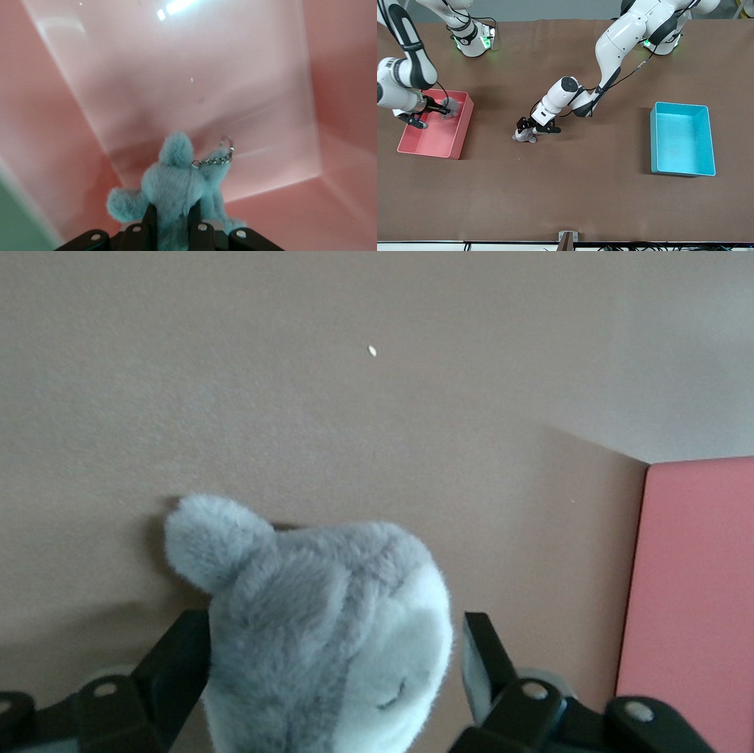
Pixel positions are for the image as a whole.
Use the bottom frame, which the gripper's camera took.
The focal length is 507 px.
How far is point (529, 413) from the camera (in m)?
0.296
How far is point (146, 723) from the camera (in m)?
0.091
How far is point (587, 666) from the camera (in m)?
0.334
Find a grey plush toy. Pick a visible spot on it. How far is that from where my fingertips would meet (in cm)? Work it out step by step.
Where the fingertips would meet: pixel (335, 647), depth ≈ 16.4 cm
Grey plush toy: pixel (324, 622), depth ≈ 13.9 cm
Forward = object depth - fingertip depth = 13.9 - 16.4 = -2.5 cm
Right of the fingertips ≈ -0.1 cm
Down from the fingertips ≈ -1.6 cm
Straight-line distance = sqrt(forward^2 + right^2 + down^2) = sqrt((-2.5)^2 + (-0.1)^2 + (-1.6)^2) = 3.0 cm
